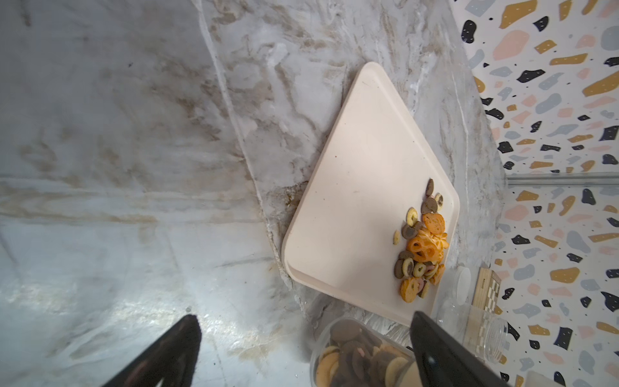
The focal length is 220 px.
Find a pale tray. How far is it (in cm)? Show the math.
Location: (377, 164)
Opposite edges: (347, 301), (418, 128)
Span in pixels = √((418 - 347)² + (301 - 128)²) = 187 px
Real span ≈ 27.4 cm
Distance from the camera = focal length × real span / span in pixels = 220 × 27.4 / 187 = 32.2 cm
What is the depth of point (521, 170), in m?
0.721
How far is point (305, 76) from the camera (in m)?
0.227
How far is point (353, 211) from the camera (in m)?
0.281
